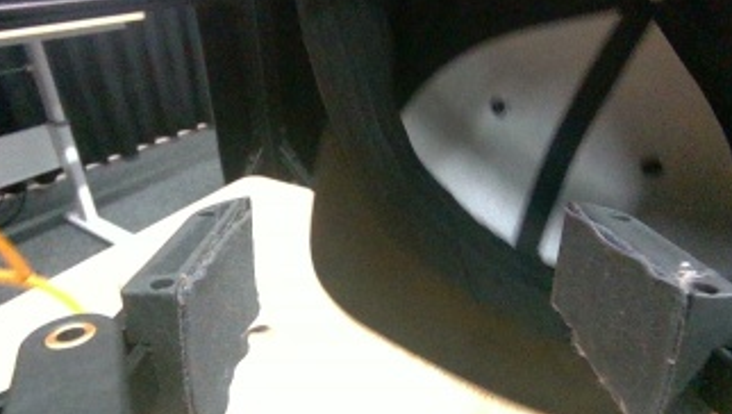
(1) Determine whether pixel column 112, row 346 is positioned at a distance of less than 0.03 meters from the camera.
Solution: no
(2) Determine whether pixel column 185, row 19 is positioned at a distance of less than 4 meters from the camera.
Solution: yes
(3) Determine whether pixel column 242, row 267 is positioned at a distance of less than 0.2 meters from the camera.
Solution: yes
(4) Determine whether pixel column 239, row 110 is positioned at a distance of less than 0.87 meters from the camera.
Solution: no
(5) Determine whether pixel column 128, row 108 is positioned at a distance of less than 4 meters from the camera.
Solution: yes
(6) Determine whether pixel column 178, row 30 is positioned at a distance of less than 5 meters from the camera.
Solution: yes
